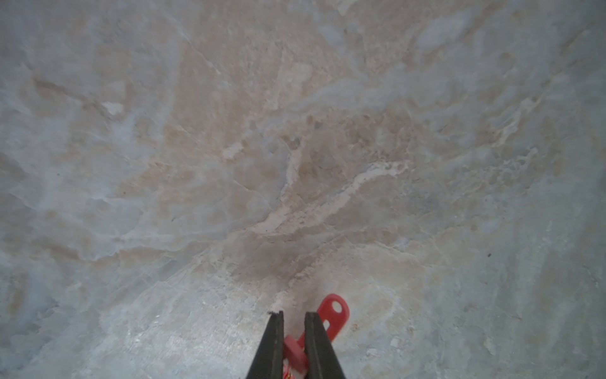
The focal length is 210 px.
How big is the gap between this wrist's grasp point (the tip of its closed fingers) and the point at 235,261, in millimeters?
41

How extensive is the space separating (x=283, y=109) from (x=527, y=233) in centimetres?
17.5

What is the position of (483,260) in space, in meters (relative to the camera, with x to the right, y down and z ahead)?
(0.121, 0.037, 0.137)

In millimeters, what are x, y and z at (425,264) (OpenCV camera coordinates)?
(80, 37, 130)

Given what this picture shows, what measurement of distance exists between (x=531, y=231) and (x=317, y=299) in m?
0.15

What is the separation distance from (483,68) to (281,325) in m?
0.17

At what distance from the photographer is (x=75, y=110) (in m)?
0.10

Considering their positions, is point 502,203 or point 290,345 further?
point 502,203

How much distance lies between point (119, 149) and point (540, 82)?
0.24 m

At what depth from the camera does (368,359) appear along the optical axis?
0.429 ft

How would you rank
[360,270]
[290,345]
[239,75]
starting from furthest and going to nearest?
[360,270] → [239,75] → [290,345]

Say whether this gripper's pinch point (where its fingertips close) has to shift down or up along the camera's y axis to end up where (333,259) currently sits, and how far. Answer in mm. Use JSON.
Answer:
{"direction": "up", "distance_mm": 18}

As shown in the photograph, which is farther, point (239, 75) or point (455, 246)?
point (455, 246)

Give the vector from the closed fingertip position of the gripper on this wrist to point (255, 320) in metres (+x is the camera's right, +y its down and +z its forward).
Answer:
(-0.022, 0.012, 0.022)

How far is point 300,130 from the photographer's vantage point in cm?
11.1

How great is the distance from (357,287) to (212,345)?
8.6cm

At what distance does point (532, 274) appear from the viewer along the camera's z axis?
0.14 meters

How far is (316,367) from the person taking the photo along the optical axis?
0.06 metres

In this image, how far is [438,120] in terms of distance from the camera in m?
0.12

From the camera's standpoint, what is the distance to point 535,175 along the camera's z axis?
0.14 m

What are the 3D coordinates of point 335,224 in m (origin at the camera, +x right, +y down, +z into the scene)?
(0.023, 0.013, 0.119)

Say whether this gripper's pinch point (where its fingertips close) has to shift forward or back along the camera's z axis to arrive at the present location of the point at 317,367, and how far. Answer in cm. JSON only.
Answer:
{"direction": "back", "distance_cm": 3.1}

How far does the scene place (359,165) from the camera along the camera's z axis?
0.386 feet

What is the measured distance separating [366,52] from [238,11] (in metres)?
0.07

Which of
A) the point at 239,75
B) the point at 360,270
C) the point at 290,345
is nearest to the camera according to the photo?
the point at 290,345

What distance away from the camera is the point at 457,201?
129 mm
